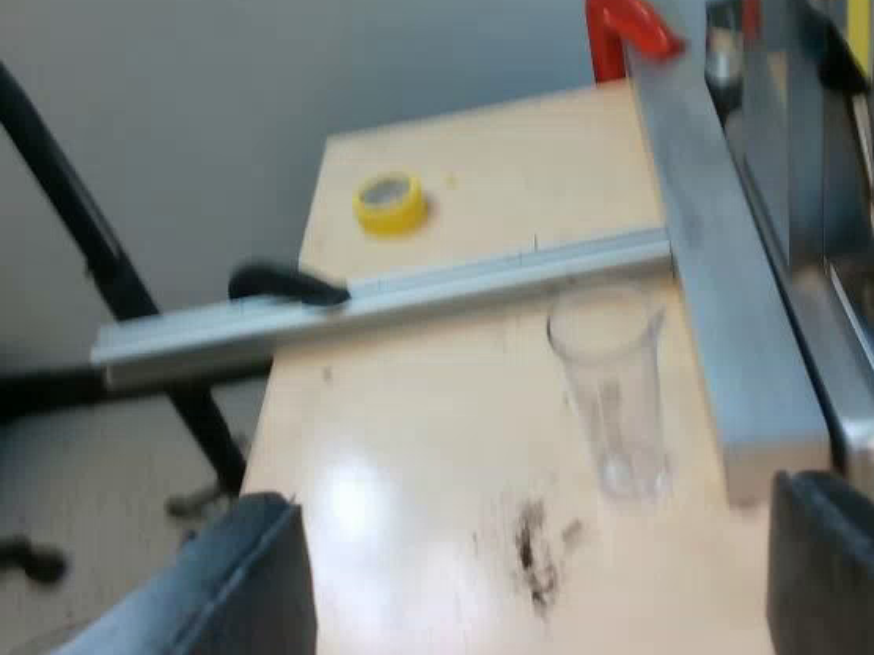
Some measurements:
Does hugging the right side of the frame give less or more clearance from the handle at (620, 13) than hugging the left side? less
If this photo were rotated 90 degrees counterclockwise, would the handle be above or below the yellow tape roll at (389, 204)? above
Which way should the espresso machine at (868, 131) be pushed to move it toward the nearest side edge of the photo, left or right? right
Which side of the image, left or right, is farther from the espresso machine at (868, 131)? left
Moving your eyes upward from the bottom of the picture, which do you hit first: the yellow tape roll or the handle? the yellow tape roll
